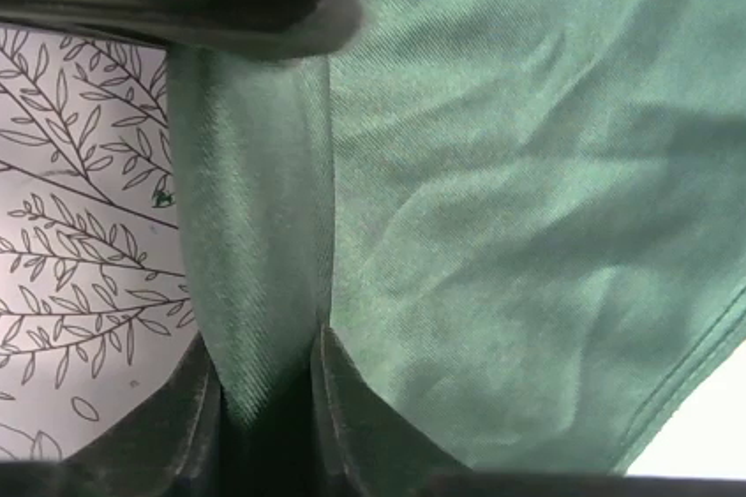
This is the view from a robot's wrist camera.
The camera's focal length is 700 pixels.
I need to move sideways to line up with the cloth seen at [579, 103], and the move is 7.0 cm to the right.
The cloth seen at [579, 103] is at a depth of 15.7 cm.
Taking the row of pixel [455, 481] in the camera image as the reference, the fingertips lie above it.
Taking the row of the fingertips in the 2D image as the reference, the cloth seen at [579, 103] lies above it.
